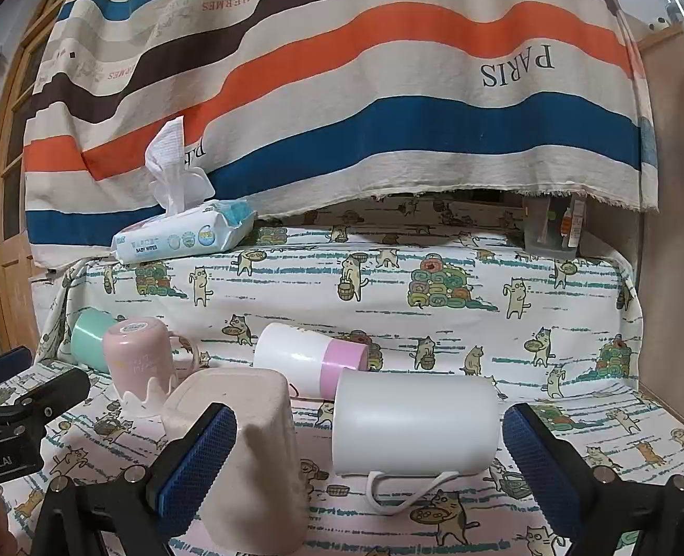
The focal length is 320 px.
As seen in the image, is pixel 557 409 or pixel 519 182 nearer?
pixel 557 409

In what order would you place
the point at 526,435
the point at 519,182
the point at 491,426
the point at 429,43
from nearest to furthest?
the point at 526,435
the point at 491,426
the point at 429,43
the point at 519,182

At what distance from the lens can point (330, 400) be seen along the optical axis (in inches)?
12.04

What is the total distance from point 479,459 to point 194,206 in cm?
47.2

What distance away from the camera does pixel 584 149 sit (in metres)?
0.250

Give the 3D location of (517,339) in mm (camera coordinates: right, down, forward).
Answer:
(221, 74, 357)

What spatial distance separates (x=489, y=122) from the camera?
1.123 ft

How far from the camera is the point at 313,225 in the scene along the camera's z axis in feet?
1.625

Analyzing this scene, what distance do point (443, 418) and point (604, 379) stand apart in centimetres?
35.2

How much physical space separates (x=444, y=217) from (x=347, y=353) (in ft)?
1.000

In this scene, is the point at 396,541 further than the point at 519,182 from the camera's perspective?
No

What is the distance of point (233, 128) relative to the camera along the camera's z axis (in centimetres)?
41.7

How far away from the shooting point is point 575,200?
30.2cm

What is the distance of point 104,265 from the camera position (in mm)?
429

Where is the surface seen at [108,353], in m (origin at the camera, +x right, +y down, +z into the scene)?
(-0.248, 0.070, 0.265)

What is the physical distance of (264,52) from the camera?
0.365m

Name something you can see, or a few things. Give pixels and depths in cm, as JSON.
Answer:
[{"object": "white mug", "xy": [413, 424], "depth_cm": 18.4}, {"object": "beige cup", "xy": [246, 456], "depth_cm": 12.5}]

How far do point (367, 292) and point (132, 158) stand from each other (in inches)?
17.30
